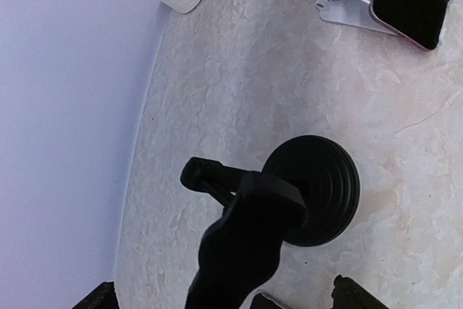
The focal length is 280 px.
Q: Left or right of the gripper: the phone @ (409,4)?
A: right
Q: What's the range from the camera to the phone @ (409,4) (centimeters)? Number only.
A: 17.2
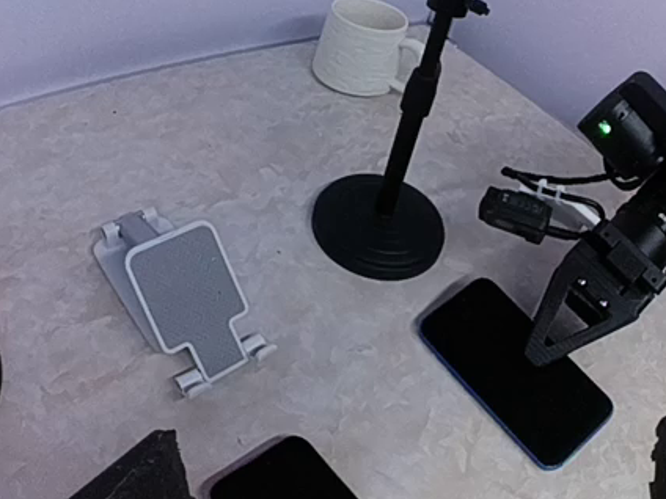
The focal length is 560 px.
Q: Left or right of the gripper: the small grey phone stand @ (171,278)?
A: left
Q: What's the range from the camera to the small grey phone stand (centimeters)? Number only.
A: 31.5
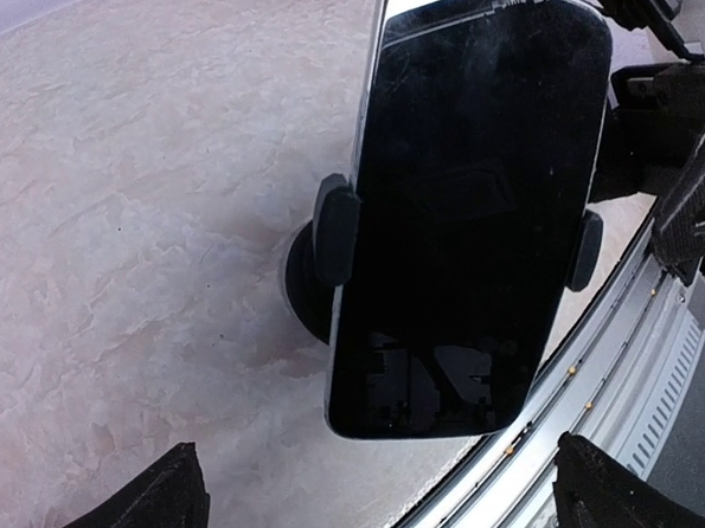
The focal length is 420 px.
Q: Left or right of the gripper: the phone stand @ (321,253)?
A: left
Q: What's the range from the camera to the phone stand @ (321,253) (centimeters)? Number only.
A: 10.2
